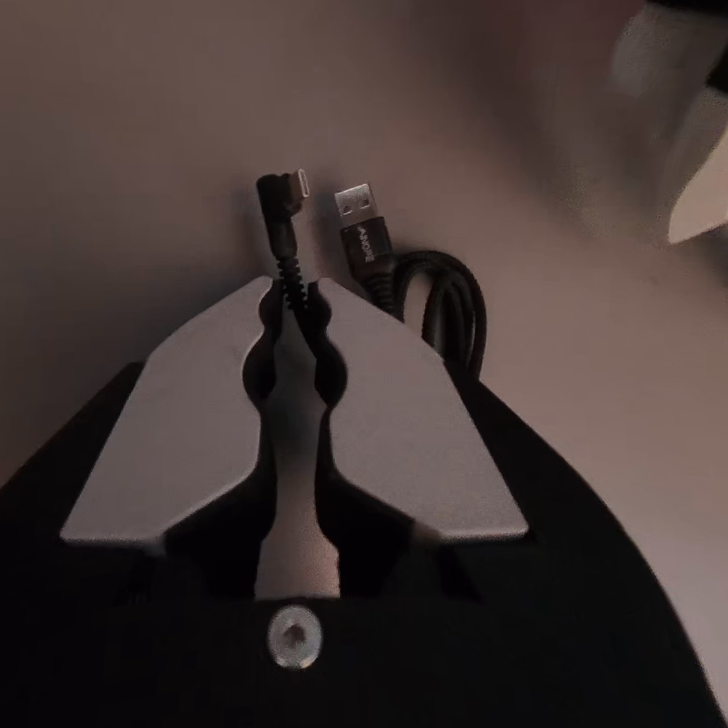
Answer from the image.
The estimated depth of the spot at pixel (89, 517) from the camera is 6 centimeters.
In camera coordinates, the spot at pixel (545, 96) has a depth of 19 centimeters.
Depth-wise, of the spot at pixel (141, 37) and the spot at pixel (223, 418), the nearer is the spot at pixel (223, 418).
The spot at pixel (104, 511) appears at a camera distance of 7 centimeters.
Relative to the camera, the spot at pixel (194, 273) sits at a depth of 14 centimeters.
The distance of the spot at pixel (545, 96) from the spot at pixel (223, 418) is about 19 centimeters.
The scene depth at the spot at pixel (123, 77) is 14 centimeters.
